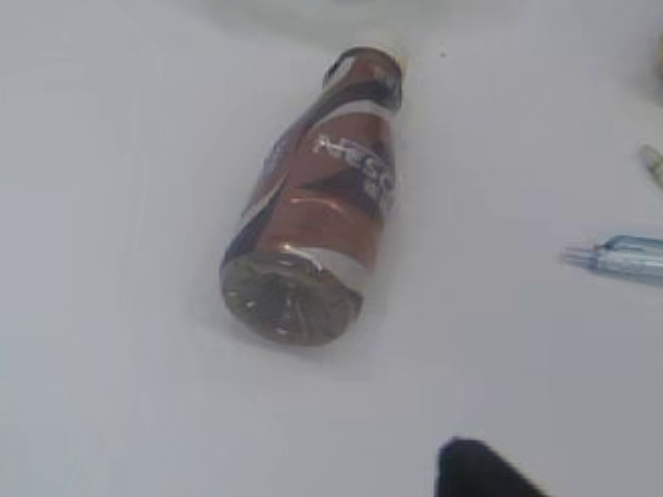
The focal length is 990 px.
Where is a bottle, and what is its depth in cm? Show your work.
Location: (303, 252)
Edges: (264, 166), (384, 219)
Span in the image = √((384 - 264)² + (219 - 166)²) = 131 px
True span ≈ 5.3 cm
Depth = focal length · true span / span in the image = 990 · 5.3 / 131 = 40.1 cm
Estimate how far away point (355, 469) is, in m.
0.380
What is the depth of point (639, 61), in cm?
51.3
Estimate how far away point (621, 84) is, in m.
0.503
